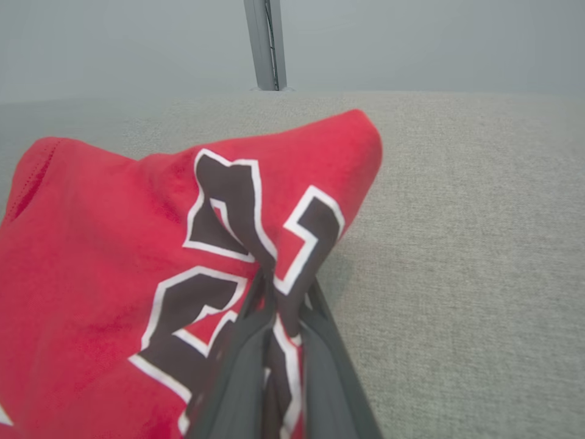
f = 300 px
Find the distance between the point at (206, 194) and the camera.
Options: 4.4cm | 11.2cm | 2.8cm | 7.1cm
11.2cm
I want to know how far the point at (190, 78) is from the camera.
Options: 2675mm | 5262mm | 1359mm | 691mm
691mm
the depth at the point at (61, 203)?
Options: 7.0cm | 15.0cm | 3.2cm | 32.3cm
15.0cm
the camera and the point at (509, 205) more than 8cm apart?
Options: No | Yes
Yes
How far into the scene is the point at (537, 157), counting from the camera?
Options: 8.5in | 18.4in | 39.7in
8.5in
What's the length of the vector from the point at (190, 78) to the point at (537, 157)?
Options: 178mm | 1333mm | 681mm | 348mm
681mm
